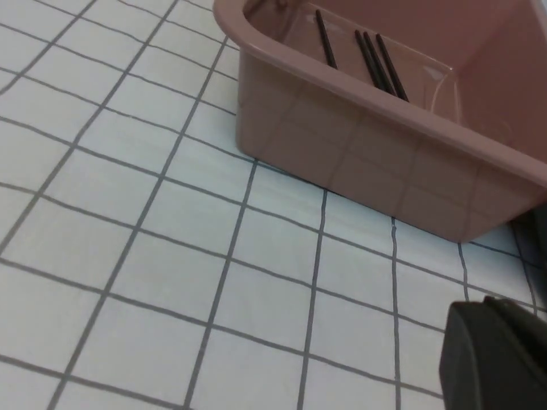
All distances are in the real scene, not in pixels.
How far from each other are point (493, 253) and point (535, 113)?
10.4cm

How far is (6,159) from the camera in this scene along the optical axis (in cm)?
26.3

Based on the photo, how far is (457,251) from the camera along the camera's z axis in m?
0.332

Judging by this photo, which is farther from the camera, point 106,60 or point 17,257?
point 106,60

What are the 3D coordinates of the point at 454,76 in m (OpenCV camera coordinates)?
(0.179, -0.127, 0.508)

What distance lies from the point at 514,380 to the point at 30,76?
30.7 centimetres

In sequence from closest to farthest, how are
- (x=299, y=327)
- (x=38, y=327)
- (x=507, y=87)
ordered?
(x=38, y=327)
(x=299, y=327)
(x=507, y=87)

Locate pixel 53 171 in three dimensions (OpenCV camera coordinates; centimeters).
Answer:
(-11.3, -1.7, 26.8)

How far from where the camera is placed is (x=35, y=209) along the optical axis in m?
0.250

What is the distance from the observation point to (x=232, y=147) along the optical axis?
1.068ft

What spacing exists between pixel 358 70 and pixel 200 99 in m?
0.167

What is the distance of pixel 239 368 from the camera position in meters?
0.230

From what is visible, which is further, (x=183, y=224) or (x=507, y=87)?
(x=507, y=87)

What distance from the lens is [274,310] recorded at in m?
0.256

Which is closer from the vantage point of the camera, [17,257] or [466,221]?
[17,257]

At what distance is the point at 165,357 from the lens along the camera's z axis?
0.222 metres

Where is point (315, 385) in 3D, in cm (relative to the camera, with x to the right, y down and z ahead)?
(2.0, 8.3, 23.6)

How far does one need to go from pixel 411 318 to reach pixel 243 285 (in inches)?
3.80

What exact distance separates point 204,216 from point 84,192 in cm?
6.2

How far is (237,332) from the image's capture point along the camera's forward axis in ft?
0.791

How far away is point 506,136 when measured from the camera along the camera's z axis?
1.239ft

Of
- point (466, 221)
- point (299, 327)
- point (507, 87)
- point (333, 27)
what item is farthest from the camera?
point (333, 27)

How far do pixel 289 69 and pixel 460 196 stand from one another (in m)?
0.127
